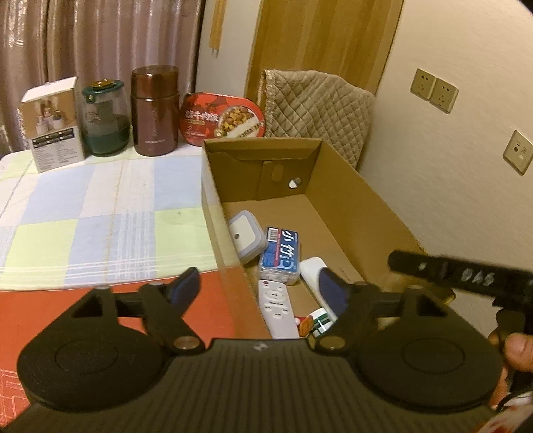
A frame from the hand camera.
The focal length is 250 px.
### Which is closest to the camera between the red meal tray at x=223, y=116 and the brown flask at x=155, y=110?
the brown flask

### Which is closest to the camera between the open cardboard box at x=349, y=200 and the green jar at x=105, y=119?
the open cardboard box

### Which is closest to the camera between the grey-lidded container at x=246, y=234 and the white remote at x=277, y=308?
the white remote

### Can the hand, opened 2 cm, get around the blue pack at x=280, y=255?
no

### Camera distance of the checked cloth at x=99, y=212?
38 cm

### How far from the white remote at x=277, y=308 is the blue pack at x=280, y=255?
8 cm

